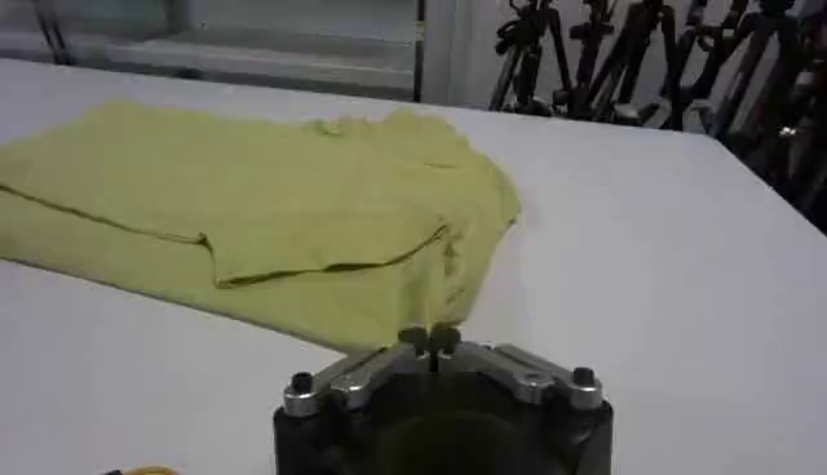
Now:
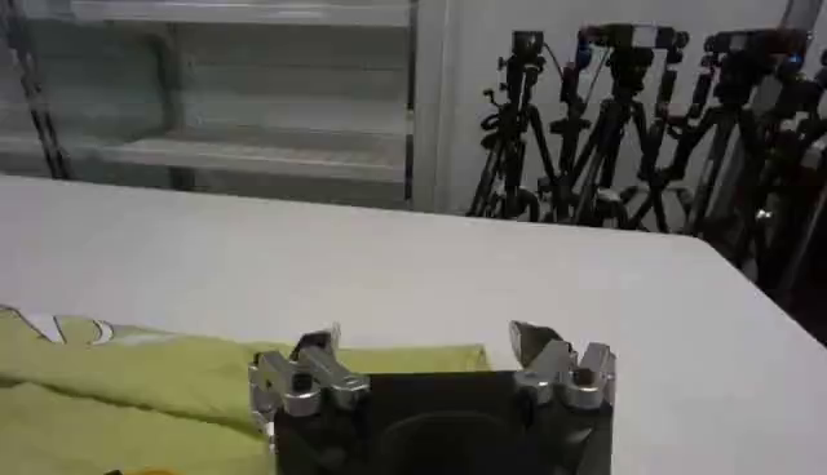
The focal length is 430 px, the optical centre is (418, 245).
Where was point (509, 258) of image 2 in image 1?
[510, 146]
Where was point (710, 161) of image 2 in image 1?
[739, 75]
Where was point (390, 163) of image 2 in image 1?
[399, 68]
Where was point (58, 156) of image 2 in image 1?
[65, 54]
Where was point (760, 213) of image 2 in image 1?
[785, 130]
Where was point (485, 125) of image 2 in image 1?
[501, 33]
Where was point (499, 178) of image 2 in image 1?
[513, 89]
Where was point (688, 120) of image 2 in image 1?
[722, 30]
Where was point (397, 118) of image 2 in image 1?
[406, 24]
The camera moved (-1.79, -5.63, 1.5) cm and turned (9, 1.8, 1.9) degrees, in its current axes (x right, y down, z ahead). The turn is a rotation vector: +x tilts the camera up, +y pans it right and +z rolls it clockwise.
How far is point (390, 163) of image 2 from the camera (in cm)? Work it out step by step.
Same point in image 1: (399, 68)
Lens distortion: small
Corrected for the turn = (399, 68) rotated by (-9, -1.8, -1.9) degrees = (382, 143)
Parallax in y = 143 - 163 = -20 px
Pixels from centre = 143 - 245 = -102 px
Depth = (focal length * move down - pixels from centre * move ahead) / parallax = (430 * (-5.63) - (-102) * 1.5) / (-20) = (-2420.9 - (-153)) / (-20) = -2267.9 / (-20) = 113.4 cm
